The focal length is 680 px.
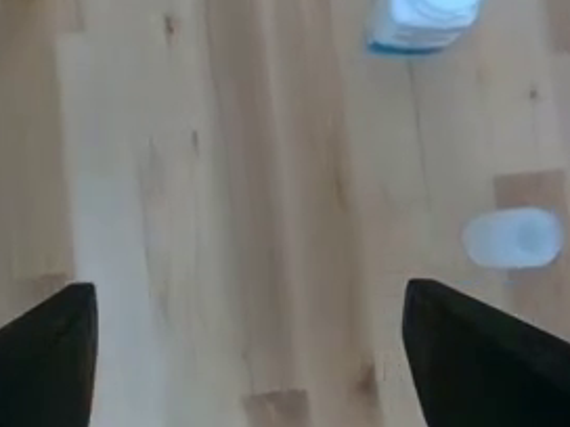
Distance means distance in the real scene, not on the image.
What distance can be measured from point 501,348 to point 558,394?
1.1 cm

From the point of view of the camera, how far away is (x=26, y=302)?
39.5 centimetres

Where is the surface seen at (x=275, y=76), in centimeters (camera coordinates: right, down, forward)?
(-0.7, -8.7, 42.9)

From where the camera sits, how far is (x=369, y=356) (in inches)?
16.74

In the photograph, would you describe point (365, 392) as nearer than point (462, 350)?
No

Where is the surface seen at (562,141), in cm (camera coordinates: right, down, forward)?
(17.3, -4.6, 45.5)

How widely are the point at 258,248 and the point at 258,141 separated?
2.61 inches

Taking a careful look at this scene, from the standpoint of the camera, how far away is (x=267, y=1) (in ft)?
1.419

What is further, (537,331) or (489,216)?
(489,216)

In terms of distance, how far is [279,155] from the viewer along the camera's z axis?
16.76 inches

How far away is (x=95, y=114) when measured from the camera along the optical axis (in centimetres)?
41.0

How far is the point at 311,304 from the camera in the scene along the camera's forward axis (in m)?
0.422

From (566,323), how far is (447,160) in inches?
4.87

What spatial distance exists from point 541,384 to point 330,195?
35.4 centimetres

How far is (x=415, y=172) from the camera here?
43.8 centimetres

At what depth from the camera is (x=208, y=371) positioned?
40.9 centimetres

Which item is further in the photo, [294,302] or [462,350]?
[294,302]

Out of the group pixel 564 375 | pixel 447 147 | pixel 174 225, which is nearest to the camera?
pixel 564 375

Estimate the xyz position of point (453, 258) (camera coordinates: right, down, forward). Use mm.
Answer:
(102, 27, 438)

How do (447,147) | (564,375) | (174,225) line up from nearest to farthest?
(564,375), (174,225), (447,147)

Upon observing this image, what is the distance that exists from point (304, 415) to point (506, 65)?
0.254 metres

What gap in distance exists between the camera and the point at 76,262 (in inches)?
15.79
